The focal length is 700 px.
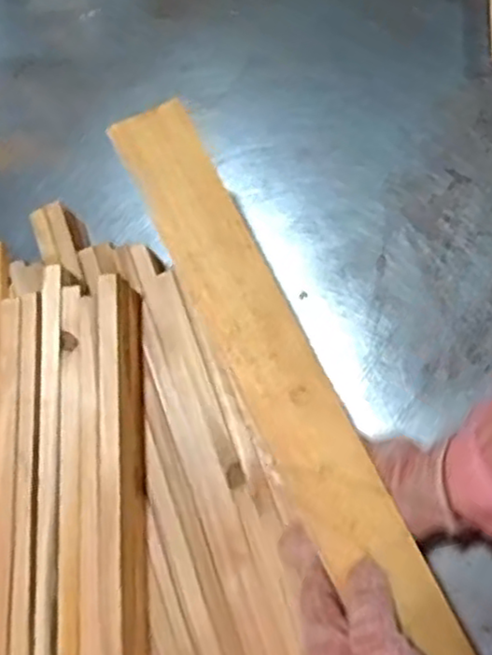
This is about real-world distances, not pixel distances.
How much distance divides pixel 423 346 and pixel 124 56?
0.430m

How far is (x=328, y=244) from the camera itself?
651mm

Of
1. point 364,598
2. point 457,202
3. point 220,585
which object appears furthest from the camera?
point 457,202

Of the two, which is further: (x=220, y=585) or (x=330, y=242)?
(x=330, y=242)

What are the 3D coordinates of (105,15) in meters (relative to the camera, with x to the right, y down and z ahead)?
(-0.148, -0.335, 0.730)

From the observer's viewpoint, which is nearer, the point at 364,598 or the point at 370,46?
the point at 364,598

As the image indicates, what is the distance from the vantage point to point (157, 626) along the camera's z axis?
1.833ft

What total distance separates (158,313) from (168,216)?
0.115 m

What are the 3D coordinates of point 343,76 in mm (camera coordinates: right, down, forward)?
(100, -260, 684)

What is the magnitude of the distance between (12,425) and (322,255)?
0.296 metres

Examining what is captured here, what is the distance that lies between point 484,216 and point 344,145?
156 millimetres

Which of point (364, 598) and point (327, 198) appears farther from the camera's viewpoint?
point (327, 198)

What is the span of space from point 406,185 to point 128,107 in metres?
0.296

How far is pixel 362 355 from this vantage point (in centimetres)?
62.6

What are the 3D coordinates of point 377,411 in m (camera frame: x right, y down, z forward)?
(0.117, 0.071, 0.611)

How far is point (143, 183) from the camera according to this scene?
20.26 inches

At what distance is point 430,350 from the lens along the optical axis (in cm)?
61.6

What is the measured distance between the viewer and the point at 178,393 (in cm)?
58.8

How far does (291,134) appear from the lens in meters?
0.679

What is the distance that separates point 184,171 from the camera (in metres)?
0.511

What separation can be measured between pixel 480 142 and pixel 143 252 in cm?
33.7

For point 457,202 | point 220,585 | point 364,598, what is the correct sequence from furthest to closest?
1. point 457,202
2. point 220,585
3. point 364,598

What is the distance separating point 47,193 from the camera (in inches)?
27.90
